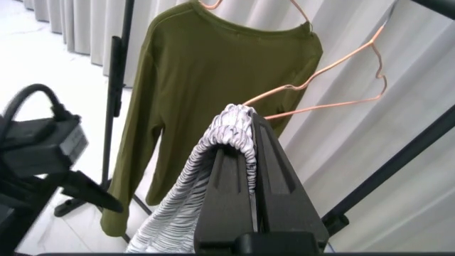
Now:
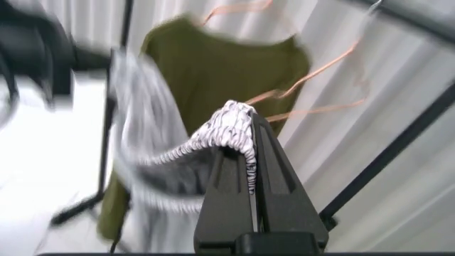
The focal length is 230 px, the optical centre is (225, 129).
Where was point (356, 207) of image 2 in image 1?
[362, 202]
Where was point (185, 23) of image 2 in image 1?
[195, 5]
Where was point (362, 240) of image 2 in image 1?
[367, 234]
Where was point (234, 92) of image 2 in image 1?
[243, 83]
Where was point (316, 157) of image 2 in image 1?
[323, 151]
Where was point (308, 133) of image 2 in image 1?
[315, 126]
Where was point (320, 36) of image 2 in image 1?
[332, 25]
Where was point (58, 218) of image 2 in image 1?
[63, 205]
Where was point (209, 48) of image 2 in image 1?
[218, 35]
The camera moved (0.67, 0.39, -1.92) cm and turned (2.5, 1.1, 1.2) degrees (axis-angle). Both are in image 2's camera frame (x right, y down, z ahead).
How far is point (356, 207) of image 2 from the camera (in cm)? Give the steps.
In image 1: (362, 202)
Lens distortion: small
Without the rotation = (362, 202) rotated by (-2.5, -1.1, -1.2) degrees = (360, 209)
Parallax in x = 360 - 356 = 4 px, too small to triangulate
Estimated depth ≈ 110.8 cm
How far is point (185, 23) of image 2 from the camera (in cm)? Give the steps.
In image 1: (195, 5)
Lens distortion: small
Without the rotation = (195, 5) rotated by (-2.5, -1.1, -1.2) degrees = (189, 18)
Parallax in y = 18 - 23 = -5 px, too small to triangulate
Estimated depth ≈ 41.3 cm
